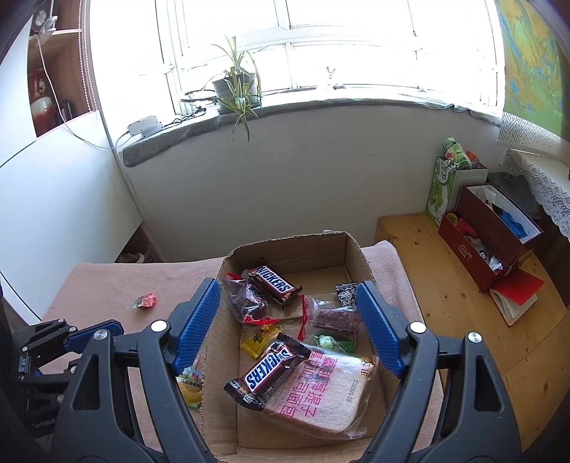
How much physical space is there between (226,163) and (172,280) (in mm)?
437

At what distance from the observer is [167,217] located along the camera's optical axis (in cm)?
79.2

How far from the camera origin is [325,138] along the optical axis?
0.623 meters

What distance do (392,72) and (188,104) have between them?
1.321 meters

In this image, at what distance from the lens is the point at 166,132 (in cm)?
59.9

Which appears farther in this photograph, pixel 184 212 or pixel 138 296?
pixel 184 212

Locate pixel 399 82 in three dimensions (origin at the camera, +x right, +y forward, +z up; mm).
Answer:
(748, 1083, 939)

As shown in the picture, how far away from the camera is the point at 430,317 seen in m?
0.442

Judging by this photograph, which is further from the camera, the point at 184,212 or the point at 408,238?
the point at 184,212

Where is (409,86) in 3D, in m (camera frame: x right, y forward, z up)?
(0.828, 1.090, 0.931)

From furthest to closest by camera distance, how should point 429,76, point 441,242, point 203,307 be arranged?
point 429,76 > point 441,242 > point 203,307

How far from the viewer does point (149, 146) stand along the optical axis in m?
0.620

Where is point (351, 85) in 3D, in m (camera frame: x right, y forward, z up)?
(0.399, 1.108, 0.853)

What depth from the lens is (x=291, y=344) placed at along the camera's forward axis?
0.188m

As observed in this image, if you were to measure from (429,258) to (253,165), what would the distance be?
642mm

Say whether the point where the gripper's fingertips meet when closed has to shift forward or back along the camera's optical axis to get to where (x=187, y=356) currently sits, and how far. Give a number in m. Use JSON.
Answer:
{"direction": "back", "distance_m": 0.063}

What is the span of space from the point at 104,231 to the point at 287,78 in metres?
1.249

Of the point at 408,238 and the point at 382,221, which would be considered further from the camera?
the point at 382,221

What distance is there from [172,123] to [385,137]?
829 mm

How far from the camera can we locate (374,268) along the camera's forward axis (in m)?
0.304

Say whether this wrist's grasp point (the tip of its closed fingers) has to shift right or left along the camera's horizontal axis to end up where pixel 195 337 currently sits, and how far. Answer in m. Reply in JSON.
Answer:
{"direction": "left", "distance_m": 0.038}

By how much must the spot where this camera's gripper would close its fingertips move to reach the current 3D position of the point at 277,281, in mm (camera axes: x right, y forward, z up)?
(-12, 142, -36)

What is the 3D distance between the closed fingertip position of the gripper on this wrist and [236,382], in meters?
0.121

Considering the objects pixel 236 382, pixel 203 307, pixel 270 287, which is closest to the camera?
pixel 203 307

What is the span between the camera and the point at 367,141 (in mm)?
622

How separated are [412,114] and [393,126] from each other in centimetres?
8.6

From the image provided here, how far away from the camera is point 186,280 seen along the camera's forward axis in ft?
1.112
